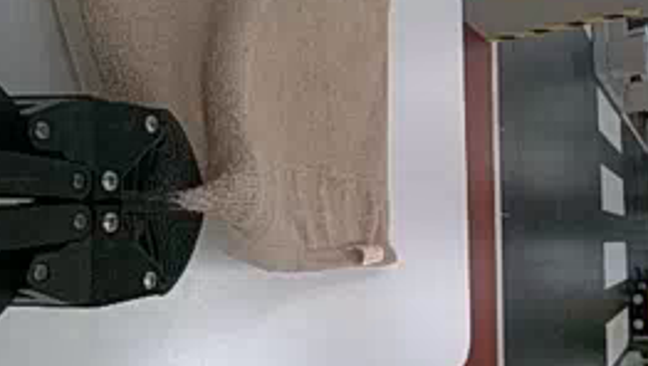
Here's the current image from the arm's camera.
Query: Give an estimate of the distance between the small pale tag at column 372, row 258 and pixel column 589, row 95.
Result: About 623.8 cm
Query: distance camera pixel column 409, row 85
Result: About 51.0 cm
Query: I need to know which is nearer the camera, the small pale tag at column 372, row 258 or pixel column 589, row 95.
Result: The small pale tag at column 372, row 258
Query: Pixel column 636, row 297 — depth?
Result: About 769.7 cm
